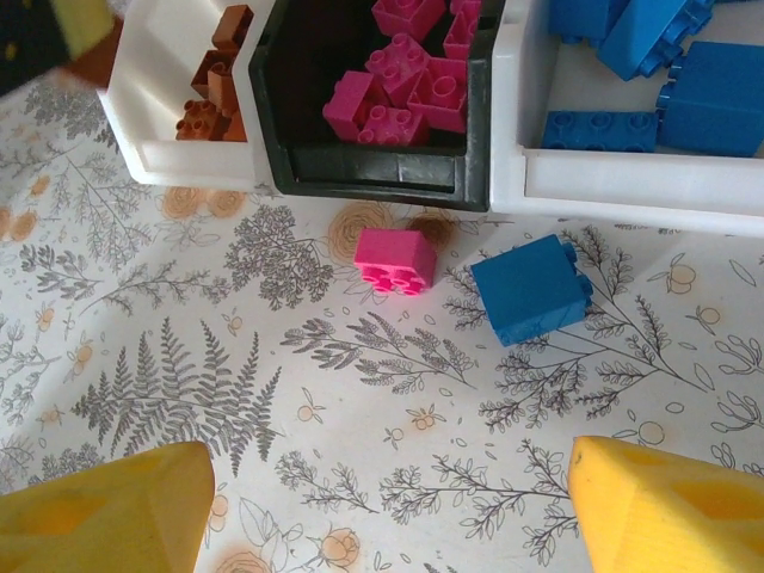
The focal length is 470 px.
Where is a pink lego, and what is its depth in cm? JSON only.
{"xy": [394, 257], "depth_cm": 21.8}
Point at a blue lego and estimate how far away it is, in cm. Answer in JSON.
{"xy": [534, 293], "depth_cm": 19.0}
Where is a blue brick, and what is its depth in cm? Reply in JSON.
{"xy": [642, 42], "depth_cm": 19.0}
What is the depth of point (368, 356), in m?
0.24
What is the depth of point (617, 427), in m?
0.19
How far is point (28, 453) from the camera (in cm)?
30.5
